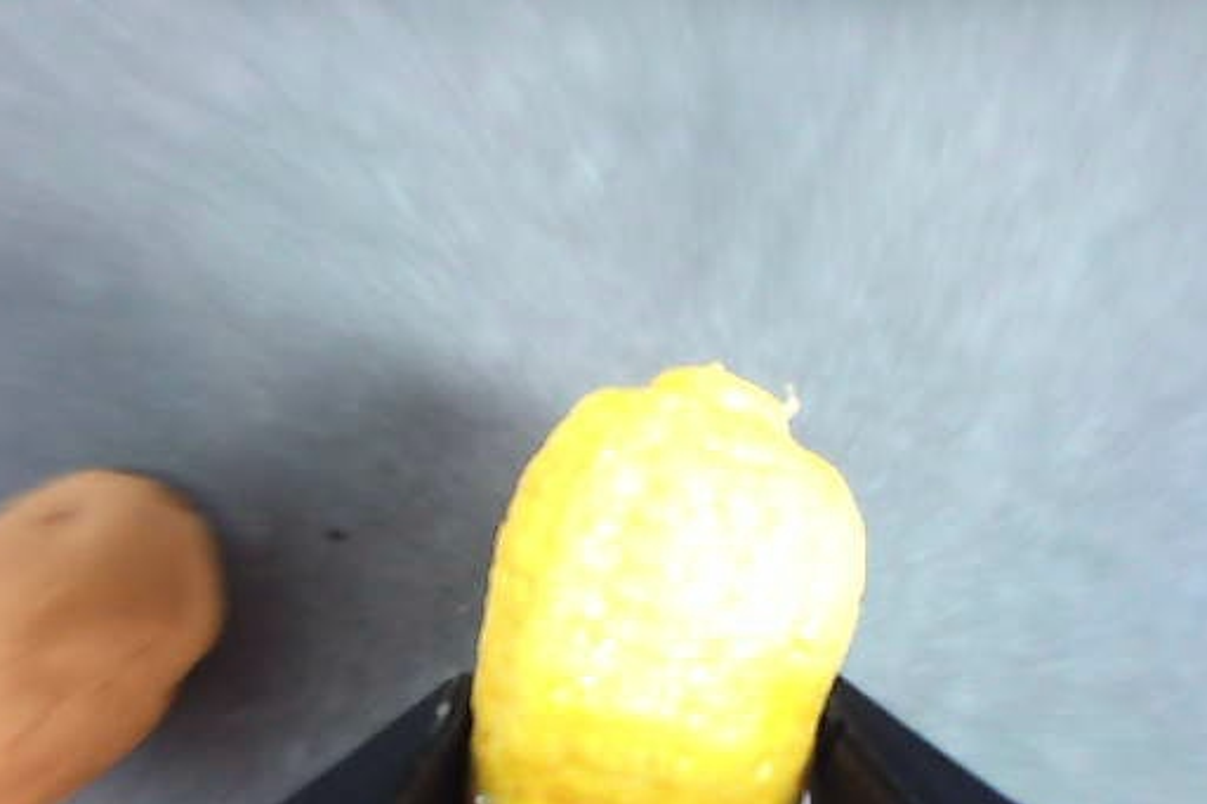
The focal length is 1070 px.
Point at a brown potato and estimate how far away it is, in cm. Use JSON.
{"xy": [34, 651], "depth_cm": 22.4}
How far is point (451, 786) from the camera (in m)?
0.114
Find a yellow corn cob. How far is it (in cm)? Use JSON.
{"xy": [677, 571], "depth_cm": 9.6}
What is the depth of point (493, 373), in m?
0.283
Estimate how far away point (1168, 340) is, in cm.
26.6
